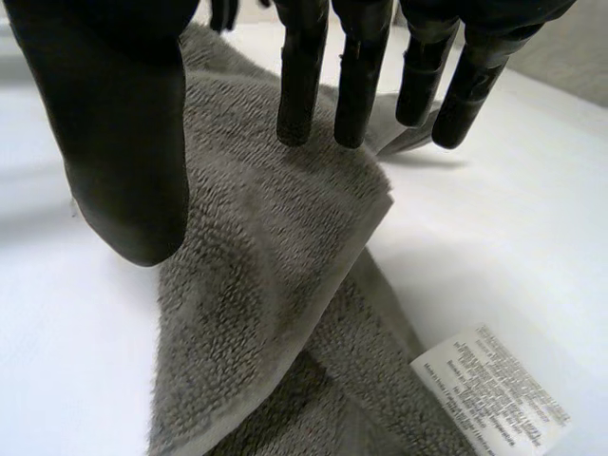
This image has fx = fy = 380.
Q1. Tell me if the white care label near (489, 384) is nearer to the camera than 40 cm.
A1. Yes

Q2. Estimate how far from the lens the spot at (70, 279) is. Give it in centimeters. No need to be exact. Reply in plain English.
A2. The depth is 21 cm.

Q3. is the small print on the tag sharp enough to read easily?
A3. no, mostly too blurry

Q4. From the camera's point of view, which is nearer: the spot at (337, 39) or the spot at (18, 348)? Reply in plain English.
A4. The spot at (18, 348) is closer.

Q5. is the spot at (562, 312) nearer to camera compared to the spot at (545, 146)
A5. Yes

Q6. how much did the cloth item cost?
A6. Can't tell the price from a photo.

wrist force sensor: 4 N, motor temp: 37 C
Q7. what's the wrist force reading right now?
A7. The wrist force sensor reads 4 N.

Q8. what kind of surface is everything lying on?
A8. It's a smooth, plain white surface.

